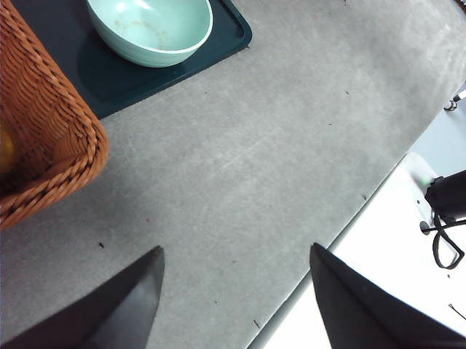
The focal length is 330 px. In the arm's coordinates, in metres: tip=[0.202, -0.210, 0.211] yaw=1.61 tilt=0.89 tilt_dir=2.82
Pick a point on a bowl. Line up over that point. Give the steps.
Bowl: pixel (153, 33)
Where the gripper would land: (152, 301)
Offset right in the image ≈ -0.032 m
Offset up in the image ≈ 0.279 m
Image right, in the arm's axes = (cos(yaw), sin(yaw)) = (cos(1.61), sin(1.61)) = (-0.039, 0.999)
Image up, in the arm's axes = (-sin(yaw), cos(yaw)) = (-0.999, -0.039)
Move = offset right × image right + offset up × image up = -0.032 × (-0.039, 0.999) + 0.279 × (-0.999, -0.039) = (-0.277, -0.043) m
New position = tip + move = (0.202, -0.210) + (-0.277, -0.043) = (-0.075, -0.253) m
Distance to move = √((-0.277)² + (-0.043)²) = 0.280 m
Lined up already (within 0.02 m)? 0.280 ≥ 0.02, so no
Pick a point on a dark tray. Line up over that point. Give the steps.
Dark tray: pixel (218, 43)
Where the gripper would land: (152, 301)
Offset right in the image ≈ 0.045 m
Offset up in the image ≈ 0.296 m
Image right, in the arm's axes = (cos(yaw), sin(yaw)) = (cos(1.61), sin(1.61)) = (-0.039, 0.999)
Image up, in the arm's axes = (-sin(yaw), cos(yaw)) = (-0.999, -0.039)
Move = offset right × image right + offset up × image up = 0.045 × (-0.039, 0.999) + 0.296 × (-0.999, -0.039) = (-0.297, 0.033) m
New position = tip + move = (0.202, -0.210) + (-0.297, 0.033) = (-0.095, -0.177) m
Distance to move = √((-0.297)² + 0.033²) = 0.299 m
Lined up already (within 0.02 m)? 0.299 ≥ 0.02, so no
